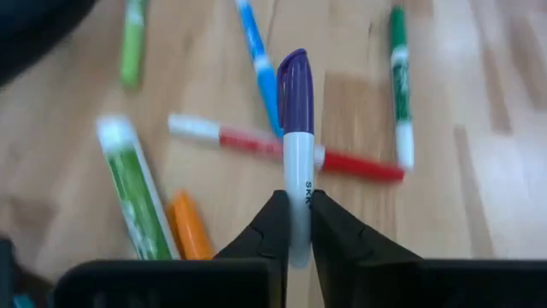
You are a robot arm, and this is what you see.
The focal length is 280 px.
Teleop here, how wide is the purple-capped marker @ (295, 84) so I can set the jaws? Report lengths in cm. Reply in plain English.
The real width of the purple-capped marker @ (295, 84) is roughly 1.1 cm.
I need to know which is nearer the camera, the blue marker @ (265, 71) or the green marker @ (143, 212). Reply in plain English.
Of the green marker @ (143, 212) and the blue marker @ (265, 71), the one nearer the lens is the green marker.
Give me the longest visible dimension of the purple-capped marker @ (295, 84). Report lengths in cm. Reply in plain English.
The estimate for the length of the purple-capped marker @ (295, 84) is 8.5 cm.
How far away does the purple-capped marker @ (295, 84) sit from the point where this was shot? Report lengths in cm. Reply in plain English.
Relative to the camera, the purple-capped marker @ (295, 84) sits at a depth of 11.1 cm.
